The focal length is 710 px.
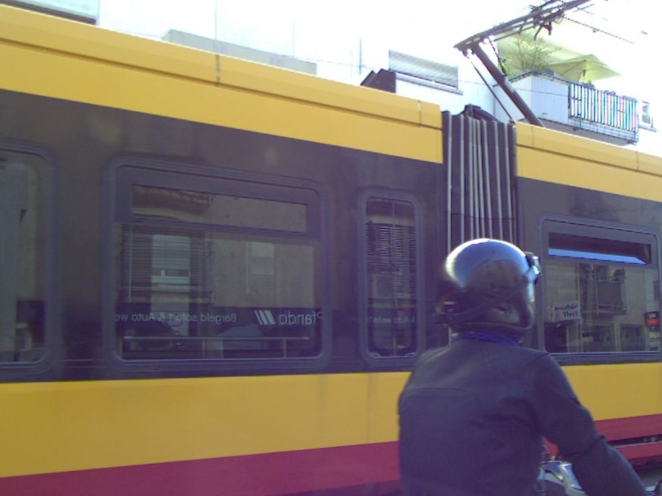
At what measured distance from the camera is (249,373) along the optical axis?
471 cm

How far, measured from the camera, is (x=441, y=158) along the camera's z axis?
5685 millimetres

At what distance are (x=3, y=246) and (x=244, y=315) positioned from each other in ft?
10.8

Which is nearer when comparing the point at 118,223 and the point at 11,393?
the point at 11,393

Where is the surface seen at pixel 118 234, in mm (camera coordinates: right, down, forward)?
(-1274, -74, 4384)

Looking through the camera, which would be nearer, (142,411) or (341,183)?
(142,411)

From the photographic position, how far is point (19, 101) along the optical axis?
4.31 metres

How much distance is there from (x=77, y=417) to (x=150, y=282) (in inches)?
34.7

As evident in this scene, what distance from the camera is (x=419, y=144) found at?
5665mm

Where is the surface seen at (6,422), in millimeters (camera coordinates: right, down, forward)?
(-1787, 932, 3968)

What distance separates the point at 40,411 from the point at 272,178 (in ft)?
6.71

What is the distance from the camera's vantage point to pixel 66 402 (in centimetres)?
414

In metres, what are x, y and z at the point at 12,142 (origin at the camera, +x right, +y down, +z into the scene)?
(-1.77, -0.55, 4.15)

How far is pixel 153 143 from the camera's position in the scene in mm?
4645

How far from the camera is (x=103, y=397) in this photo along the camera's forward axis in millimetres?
4244

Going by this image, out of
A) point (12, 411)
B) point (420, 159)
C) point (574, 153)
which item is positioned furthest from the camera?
point (574, 153)

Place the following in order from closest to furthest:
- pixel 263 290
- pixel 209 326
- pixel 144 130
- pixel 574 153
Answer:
pixel 144 130 < pixel 209 326 < pixel 574 153 < pixel 263 290

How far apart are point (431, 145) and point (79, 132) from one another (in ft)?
8.81

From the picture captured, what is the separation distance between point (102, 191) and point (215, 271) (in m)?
0.86

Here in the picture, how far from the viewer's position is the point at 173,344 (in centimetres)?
439

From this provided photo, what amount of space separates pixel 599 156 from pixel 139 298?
4.64 m

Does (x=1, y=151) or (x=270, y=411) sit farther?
(x=270, y=411)

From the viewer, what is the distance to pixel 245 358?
4.70 m
